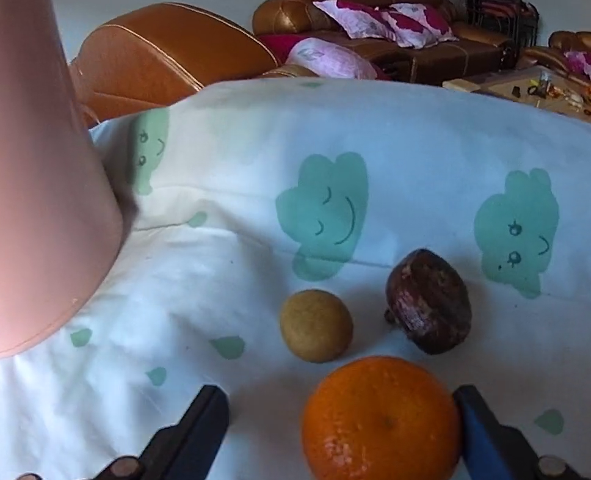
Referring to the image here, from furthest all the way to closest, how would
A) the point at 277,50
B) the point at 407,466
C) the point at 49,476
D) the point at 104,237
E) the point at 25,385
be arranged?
1. the point at 277,50
2. the point at 104,237
3. the point at 25,385
4. the point at 49,476
5. the point at 407,466

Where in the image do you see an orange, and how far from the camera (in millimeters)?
(382, 433), 82 millimeters

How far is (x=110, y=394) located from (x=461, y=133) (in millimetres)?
191

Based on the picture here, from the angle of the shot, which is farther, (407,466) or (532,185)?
(532,185)

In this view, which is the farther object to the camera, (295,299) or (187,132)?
(187,132)

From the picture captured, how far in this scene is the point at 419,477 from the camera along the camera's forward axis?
77 mm

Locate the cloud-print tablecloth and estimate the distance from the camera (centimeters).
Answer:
(237, 220), 18.8 centimeters

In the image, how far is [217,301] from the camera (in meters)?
0.154

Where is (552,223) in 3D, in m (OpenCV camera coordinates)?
(0.125, -0.012, 0.153)

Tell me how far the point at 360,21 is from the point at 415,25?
558 millimetres

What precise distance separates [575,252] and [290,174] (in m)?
0.150

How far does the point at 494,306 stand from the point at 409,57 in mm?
2127

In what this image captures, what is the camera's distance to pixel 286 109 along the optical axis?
0.183m

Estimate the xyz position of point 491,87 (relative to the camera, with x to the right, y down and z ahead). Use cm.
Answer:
(82.9, -70.8, 138.5)

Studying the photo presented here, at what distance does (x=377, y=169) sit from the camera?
0.170 metres

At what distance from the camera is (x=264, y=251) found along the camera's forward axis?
7.04 inches

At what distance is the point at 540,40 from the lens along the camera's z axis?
298.9cm

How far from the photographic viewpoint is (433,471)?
0.078 m

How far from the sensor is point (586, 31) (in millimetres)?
2427
